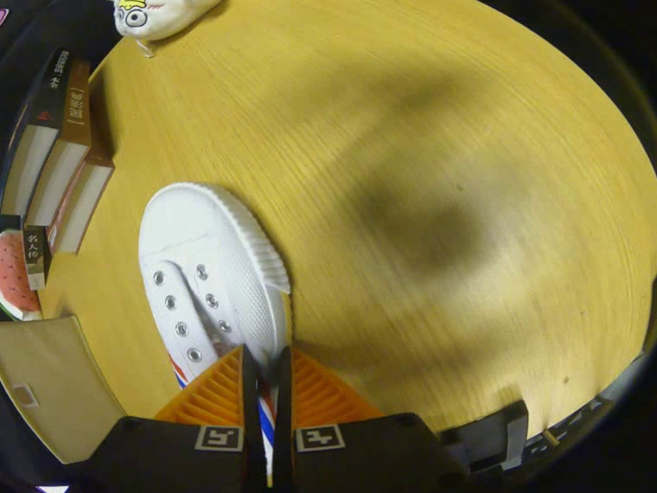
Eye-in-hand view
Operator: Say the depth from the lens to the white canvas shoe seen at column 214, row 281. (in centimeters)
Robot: 14.4 cm
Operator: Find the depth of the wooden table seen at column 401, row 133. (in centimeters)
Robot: 13.8 cm
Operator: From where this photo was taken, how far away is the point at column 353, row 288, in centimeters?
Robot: 15.1 cm
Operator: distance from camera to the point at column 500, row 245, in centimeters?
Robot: 12.3 cm
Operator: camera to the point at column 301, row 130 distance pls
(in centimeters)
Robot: 15.9 cm
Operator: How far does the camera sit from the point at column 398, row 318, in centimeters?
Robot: 14.2 cm
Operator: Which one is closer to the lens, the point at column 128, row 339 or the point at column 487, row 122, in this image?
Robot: the point at column 487, row 122
